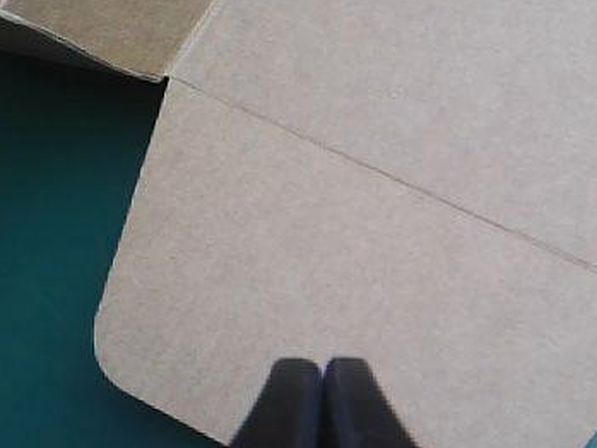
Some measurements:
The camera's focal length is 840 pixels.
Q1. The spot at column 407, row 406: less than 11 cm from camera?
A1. nope

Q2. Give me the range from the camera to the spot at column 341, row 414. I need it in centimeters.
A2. About 10.1 cm from the camera.

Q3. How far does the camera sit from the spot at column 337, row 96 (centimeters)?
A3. 29.1 cm, roughly.

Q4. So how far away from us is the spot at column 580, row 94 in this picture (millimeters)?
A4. It's roughly 283 mm from the lens.

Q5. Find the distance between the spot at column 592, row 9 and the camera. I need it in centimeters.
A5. It's about 29.9 cm away.

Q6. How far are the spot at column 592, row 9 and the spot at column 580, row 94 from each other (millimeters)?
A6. That's roughly 38 mm.

